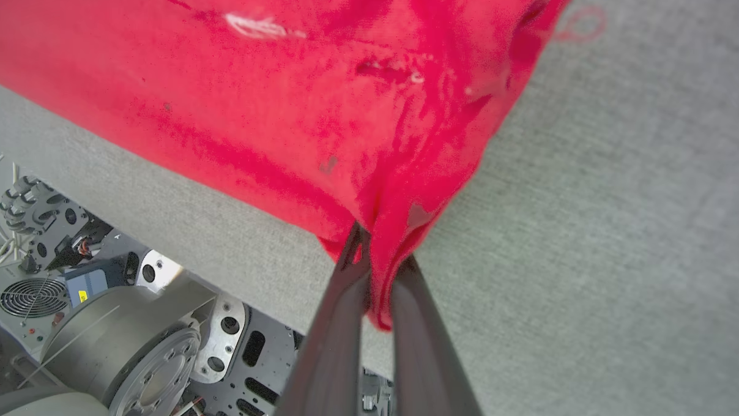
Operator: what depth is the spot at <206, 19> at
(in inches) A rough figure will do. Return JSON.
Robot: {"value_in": 4}
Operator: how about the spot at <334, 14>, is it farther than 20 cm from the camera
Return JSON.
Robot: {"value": false}
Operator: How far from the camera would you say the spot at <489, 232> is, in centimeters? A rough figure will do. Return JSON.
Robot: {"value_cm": 11}
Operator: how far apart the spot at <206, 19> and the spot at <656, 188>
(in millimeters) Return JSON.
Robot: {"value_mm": 170}
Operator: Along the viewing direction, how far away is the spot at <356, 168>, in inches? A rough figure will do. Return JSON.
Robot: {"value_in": 4}
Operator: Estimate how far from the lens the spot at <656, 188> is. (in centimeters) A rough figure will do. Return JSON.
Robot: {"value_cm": 9}
